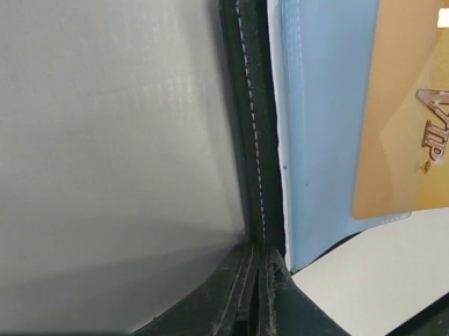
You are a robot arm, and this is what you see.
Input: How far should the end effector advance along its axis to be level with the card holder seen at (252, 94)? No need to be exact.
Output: 0.01 m
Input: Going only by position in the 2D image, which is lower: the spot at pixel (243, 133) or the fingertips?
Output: the fingertips
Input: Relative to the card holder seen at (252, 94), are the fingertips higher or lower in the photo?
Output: lower
